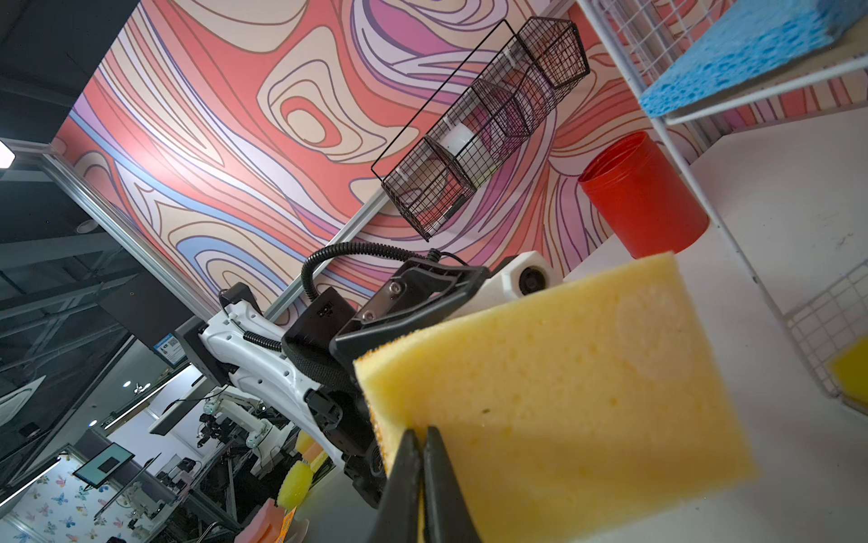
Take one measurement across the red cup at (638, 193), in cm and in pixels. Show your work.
Actual size ≈ 18.3 cm
Edges: (605, 149), (681, 250)
Apparent size = √((681 − 605)² + (250 − 149)²) = 126 px
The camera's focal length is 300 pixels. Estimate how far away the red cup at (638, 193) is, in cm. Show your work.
Distance = focal length × actual size ÷ apparent size = 300 × 18.3 ÷ 126 = 43.6 cm
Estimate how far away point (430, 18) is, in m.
0.584
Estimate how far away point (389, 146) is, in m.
0.633
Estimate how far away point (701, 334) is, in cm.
9.6
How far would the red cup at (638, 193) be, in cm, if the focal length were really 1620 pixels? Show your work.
Distance = focal length × actual size ÷ apparent size = 1620 × 18.3 ÷ 126 = 235.3 cm
